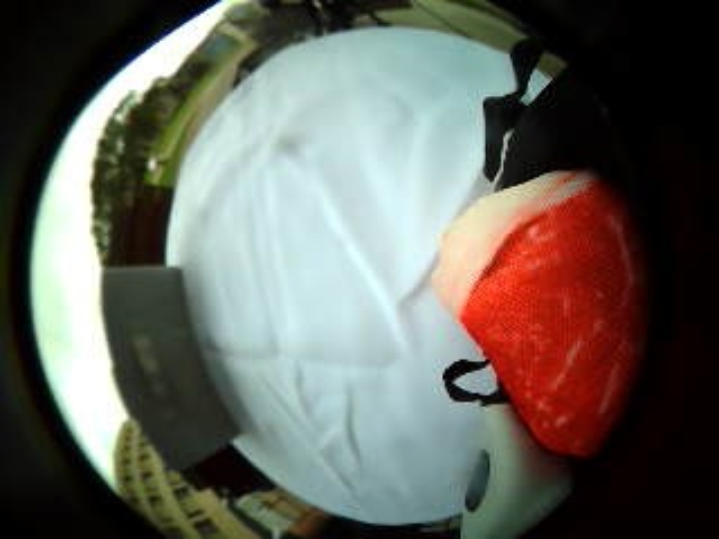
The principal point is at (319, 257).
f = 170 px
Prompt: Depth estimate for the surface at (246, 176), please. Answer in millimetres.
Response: 122 millimetres

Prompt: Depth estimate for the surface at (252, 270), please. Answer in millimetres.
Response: 120 millimetres

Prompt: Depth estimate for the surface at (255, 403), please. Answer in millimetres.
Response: 134 millimetres

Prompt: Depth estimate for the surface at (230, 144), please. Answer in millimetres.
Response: 134 millimetres

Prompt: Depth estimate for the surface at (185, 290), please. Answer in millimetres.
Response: 212 millimetres

